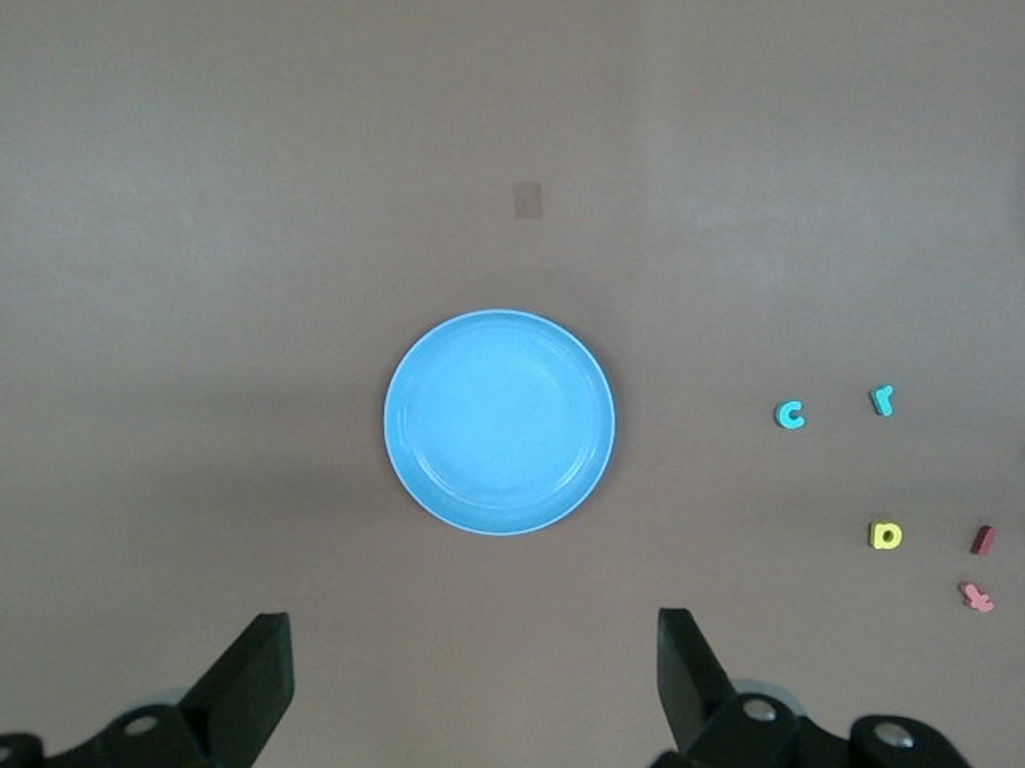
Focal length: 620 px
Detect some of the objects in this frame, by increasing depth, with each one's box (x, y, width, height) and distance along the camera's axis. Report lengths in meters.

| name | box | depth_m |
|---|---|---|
| blue letter | [870, 384, 24, 34] | 0.548 |
| blue letter | [775, 400, 31, 30] | 0.549 |
| blue plate | [384, 309, 231, 227] | 0.554 |
| yellow letter | [870, 522, 33, 28] | 0.568 |

